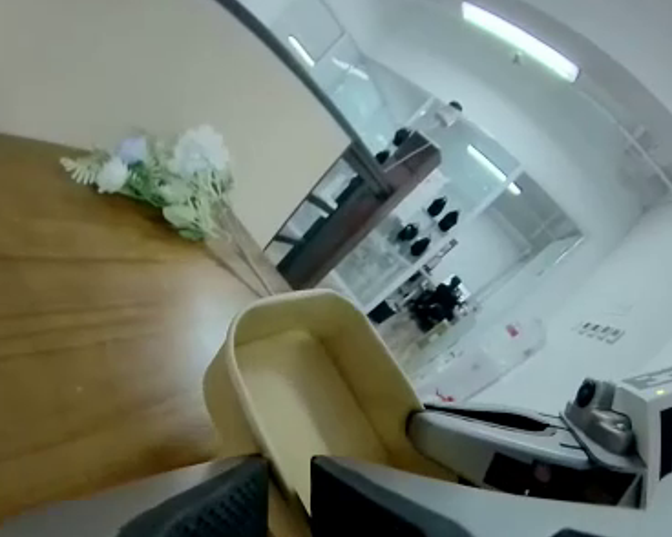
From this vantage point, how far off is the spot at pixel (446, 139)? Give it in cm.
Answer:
approx. 309.2 cm
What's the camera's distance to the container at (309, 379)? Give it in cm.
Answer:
approx. 15.2 cm
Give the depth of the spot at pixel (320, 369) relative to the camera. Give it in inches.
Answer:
approx. 6.3 in
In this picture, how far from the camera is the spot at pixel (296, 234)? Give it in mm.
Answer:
approx. 1082 mm
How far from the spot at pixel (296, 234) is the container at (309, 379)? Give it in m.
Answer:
approx. 0.961 m
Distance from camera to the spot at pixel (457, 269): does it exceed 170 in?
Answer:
yep
